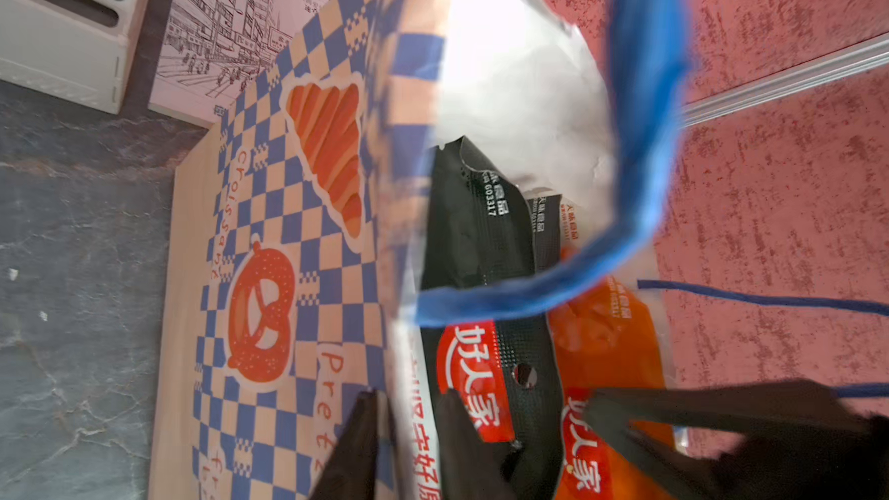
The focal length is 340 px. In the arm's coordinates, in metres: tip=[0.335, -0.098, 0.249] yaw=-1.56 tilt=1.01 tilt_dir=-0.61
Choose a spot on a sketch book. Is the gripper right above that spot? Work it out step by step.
Sketch book: pixel (234, 10)
Spot straight below the gripper: (202, 354)
Error right in the picture ≈ -0.021 m (measured in the arm's xy plane; from this camera angle, the point appears right of the landing spot)
Error up in the picture ≈ 0.289 m
Picture right, in the arm's axes = (cos(yaw), sin(yaw)) = (cos(-1.56), sin(-1.56)) = (0.011, -1.000)
Picture up, in the arm's axes = (-sin(yaw), cos(yaw)) = (1.000, 0.011)
Move = error right × picture right + error up × picture up = -0.021 × (0.011, -1.000) + 0.289 × (1.000, 0.011) = (0.289, 0.024) m
Goal = tip + move = (0.335, -0.098) + (0.289, 0.024) = (0.624, -0.074) m
Length of the move = √(0.289² + 0.024²) = 0.290 m
Lined up (within 0.02 m)? 0.290 ≥ 0.02, so no
